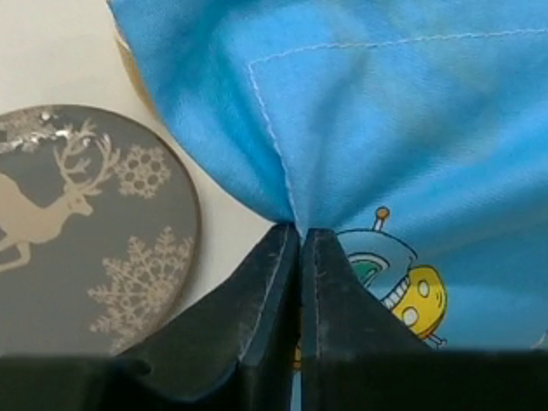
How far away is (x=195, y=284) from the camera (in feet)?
1.592

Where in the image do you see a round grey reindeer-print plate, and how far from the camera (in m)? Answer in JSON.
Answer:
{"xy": [40, 232], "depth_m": 0.499}

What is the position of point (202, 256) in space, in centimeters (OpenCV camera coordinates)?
(-5.0, 3.6, 49.6)

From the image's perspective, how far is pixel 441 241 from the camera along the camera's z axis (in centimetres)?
14.8

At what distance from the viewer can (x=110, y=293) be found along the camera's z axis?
476mm

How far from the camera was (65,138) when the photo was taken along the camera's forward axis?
1.725 ft

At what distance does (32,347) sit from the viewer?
457 millimetres

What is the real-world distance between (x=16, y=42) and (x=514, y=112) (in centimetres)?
52.5

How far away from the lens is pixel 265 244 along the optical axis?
131 millimetres

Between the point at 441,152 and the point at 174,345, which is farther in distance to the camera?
the point at 441,152

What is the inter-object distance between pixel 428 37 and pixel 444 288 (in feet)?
0.192

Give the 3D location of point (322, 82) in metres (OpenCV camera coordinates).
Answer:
(0.010, -0.025, 0.139)

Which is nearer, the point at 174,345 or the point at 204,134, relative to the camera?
the point at 174,345

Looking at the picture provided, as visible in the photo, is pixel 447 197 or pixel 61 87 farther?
pixel 61 87

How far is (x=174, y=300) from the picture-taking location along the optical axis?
18.39 inches

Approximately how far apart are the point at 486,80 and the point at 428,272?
0.045 metres

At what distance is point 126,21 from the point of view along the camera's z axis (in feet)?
0.446

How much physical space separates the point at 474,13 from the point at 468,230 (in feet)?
0.156
